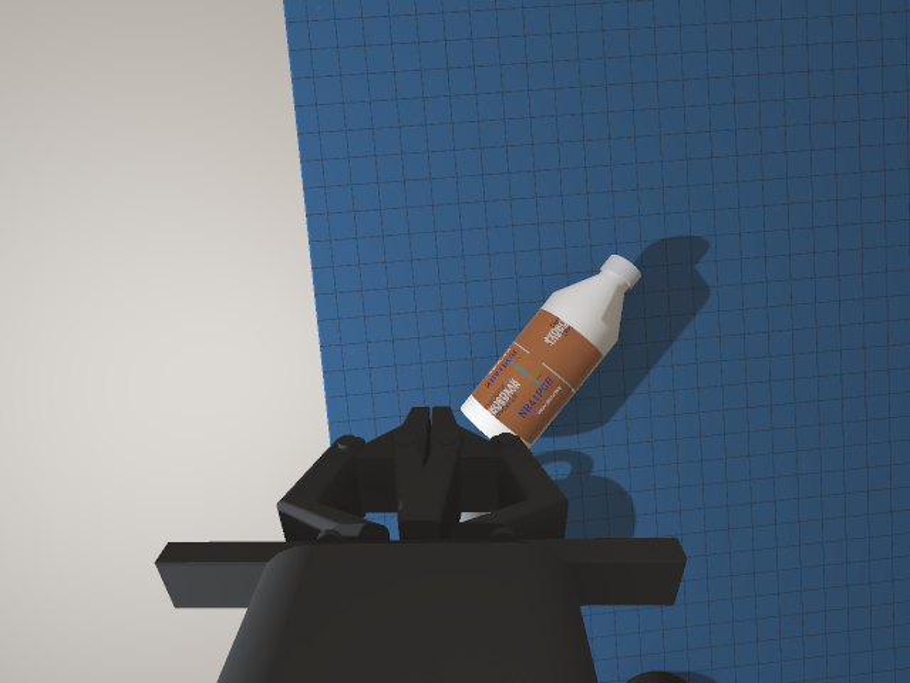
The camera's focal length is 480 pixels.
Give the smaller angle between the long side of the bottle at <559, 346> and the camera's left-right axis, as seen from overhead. around 51 degrees
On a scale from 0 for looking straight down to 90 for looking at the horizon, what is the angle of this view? around 5 degrees
